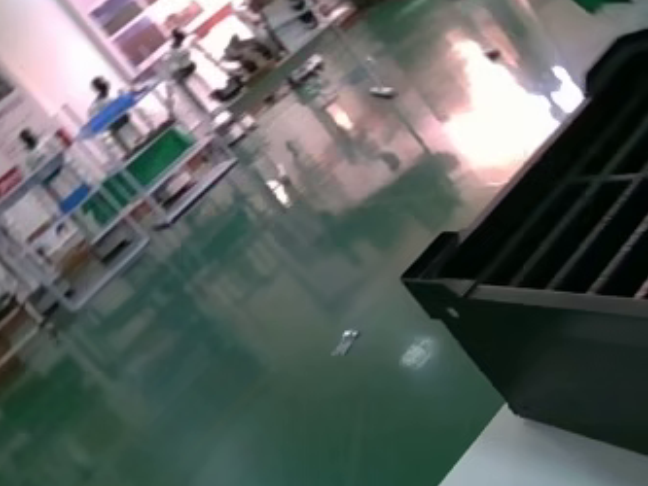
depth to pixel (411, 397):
2.6 metres
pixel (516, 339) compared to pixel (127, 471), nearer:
pixel (516, 339)
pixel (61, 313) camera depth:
6.4 metres
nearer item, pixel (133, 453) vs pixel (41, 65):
pixel (133, 453)
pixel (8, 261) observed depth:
6.2 metres
